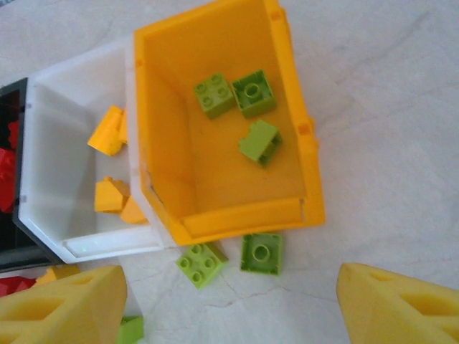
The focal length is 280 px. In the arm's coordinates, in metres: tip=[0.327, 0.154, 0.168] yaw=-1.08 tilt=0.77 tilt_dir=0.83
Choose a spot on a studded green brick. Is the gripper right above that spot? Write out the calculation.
Studded green brick: pixel (262, 142)
Going straight down, the gripper lands at: (284, 261)
Error right in the image ≈ -0.010 m
Error up in the image ≈ 0.092 m
Image right, in the arm's axes = (cos(yaw), sin(yaw)) = (cos(-1.08), sin(-1.08)) = (0.471, -0.882)
Image up, in the arm's axes = (-sin(yaw), cos(yaw)) = (0.882, 0.471)
Move = error right × image right + error up × image up = -0.010 × (0.471, -0.882) + 0.092 × (0.882, 0.471) = (0.076, 0.052) m
New position = tip + move = (0.327, 0.154) + (0.076, 0.052) = (0.403, 0.206) m
Length of the move = √(0.076² + 0.052²) = 0.092 m
Lined up (within 0.02 m)? 0.092 ≥ 0.02, so no
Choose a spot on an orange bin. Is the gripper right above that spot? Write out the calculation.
Orange bin: pixel (209, 193)
Going straight down, the gripper lands at: (284, 261)
Error right in the image ≈ -0.067 m
Error up in the image ≈ 0.060 m
Image right, in the arm's axes = (cos(yaw), sin(yaw)) = (cos(-1.08), sin(-1.08)) = (0.471, -0.882)
Image up, in the arm's axes = (-sin(yaw), cos(yaw)) = (0.882, 0.471)
Move = error right × image right + error up × image up = -0.067 × (0.471, -0.882) + 0.060 × (0.882, 0.471) = (0.021, 0.087) m
New position = tip + move = (0.327, 0.154) + (0.021, 0.087) = (0.348, 0.241) m
Length of the move = √(0.021² + 0.087²) = 0.089 m
Lined up (within 0.02 m)? 0.089 ≥ 0.02, so no
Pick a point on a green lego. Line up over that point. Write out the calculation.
Green lego: pixel (203, 261)
Going straight down, the gripper lands at: (284, 261)
Error right in the image ≈ -0.066 m
Error up in the image ≈ -0.001 m
Image right, in the arm's axes = (cos(yaw), sin(yaw)) = (cos(-1.08), sin(-1.08)) = (0.471, -0.882)
Image up, in the arm's axes = (-sin(yaw), cos(yaw)) = (0.882, 0.471)
Move = error right × image right + error up × image up = -0.066 × (0.471, -0.882) + (-0.001) × (0.882, 0.471) = (-0.032, 0.058) m
New position = tip + move = (0.327, 0.154) + (-0.032, 0.058) = (0.295, 0.212) m
Length of the move = √((-0.032)² + 0.058²) = 0.066 m
Already lined up (within 0.02 m)? 0.066 ≥ 0.02, so no
